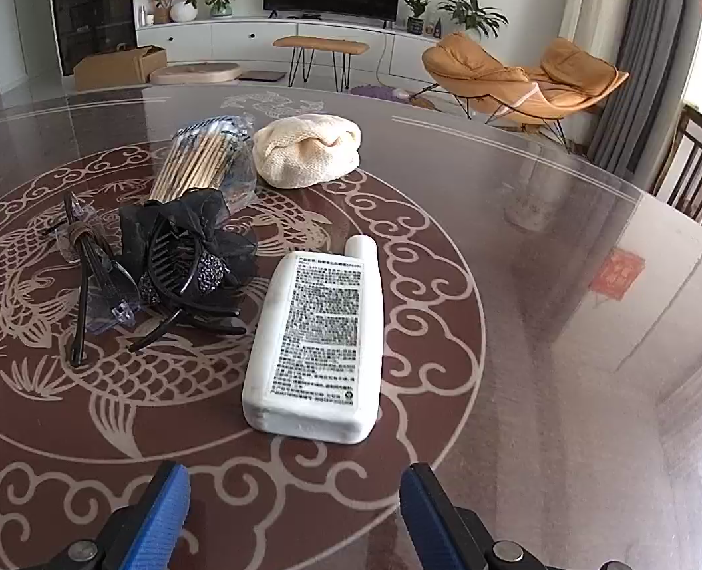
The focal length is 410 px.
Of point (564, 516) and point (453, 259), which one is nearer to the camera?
point (564, 516)

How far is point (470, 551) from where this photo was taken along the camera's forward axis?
0.069 metres

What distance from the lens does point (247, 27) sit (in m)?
2.337

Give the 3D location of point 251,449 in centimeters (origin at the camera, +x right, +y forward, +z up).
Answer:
(-3.5, 13.3, -5.8)

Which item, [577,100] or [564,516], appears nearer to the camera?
[564,516]

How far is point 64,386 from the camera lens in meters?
0.137

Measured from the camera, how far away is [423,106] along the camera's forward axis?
200.2 centimetres

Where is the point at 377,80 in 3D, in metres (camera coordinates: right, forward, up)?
(0.217, 2.506, 1.379)

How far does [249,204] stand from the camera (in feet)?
0.821

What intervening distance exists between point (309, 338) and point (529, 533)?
4.52 inches

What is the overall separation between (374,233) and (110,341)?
157 millimetres

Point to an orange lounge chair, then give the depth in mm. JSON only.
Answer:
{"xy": [523, 76], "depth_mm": 1397}

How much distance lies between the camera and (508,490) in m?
0.135

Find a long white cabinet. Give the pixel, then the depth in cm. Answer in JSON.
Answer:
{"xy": [257, 38], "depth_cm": 238.2}

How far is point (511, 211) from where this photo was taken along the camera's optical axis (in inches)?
11.89

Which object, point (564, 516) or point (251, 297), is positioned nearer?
point (564, 516)

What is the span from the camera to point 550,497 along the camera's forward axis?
13.4 centimetres

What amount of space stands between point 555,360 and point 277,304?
0.465ft

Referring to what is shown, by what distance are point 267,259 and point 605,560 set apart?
215mm
